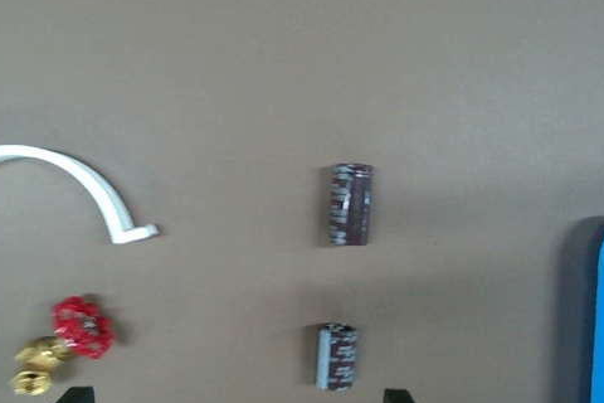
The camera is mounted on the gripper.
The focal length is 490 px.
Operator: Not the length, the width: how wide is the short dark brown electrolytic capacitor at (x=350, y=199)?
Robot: 2.9 cm
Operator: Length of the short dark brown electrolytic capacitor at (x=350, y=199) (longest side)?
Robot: 6.1 cm
